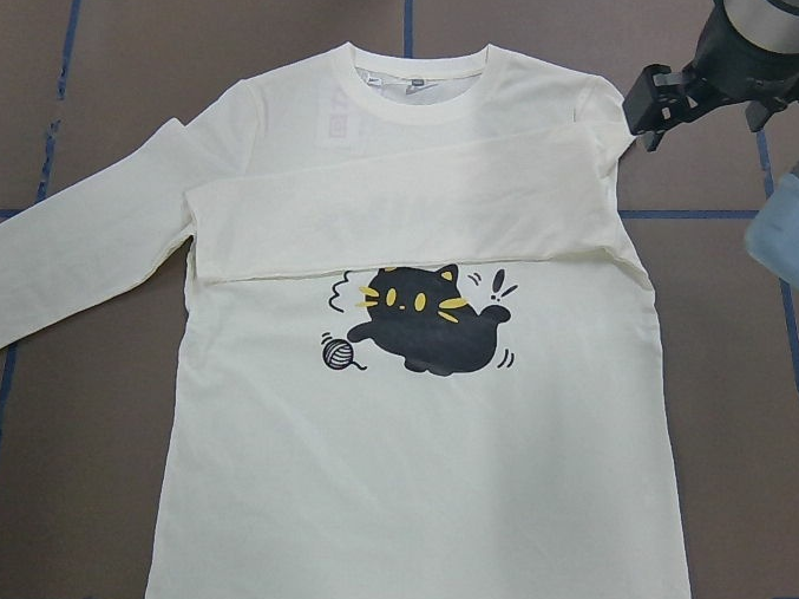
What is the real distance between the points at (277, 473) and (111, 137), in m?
0.433
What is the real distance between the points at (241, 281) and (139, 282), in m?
0.106
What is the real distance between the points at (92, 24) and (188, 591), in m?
0.662
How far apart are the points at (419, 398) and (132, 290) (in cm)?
32.2
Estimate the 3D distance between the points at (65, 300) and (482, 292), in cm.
43.2
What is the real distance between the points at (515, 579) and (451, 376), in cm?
20.2
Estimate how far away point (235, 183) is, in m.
0.894
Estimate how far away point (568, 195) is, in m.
0.894
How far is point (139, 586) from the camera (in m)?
0.760
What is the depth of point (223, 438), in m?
0.810
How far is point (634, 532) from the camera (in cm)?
78.2
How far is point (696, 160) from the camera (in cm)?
93.0
